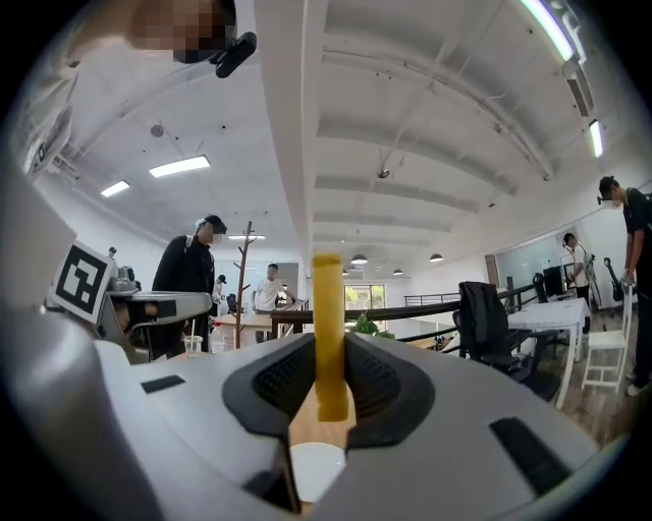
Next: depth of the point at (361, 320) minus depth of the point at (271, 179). -246 centimetres
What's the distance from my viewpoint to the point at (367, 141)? 209 centimetres
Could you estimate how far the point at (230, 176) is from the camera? 285 centimetres
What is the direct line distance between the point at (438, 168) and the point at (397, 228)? 261 centimetres
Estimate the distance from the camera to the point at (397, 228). 507 centimetres
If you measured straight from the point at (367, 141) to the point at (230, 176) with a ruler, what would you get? 292 centimetres
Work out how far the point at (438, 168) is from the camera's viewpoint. 262 centimetres
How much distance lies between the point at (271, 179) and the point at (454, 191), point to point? 465 centimetres
